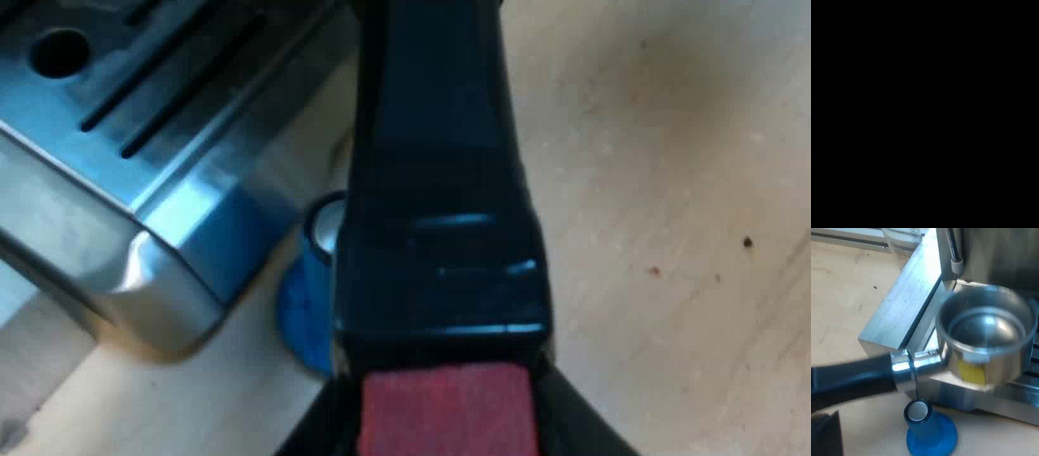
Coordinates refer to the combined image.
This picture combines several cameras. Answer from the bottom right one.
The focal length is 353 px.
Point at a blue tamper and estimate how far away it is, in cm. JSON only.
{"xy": [929, 432], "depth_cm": 31.4}
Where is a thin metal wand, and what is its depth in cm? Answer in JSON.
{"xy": [952, 245], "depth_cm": 35.6}
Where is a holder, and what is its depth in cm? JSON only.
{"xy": [987, 340], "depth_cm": 23.8}
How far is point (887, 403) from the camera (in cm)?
38.9
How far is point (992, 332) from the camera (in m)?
0.238
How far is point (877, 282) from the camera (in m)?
0.506
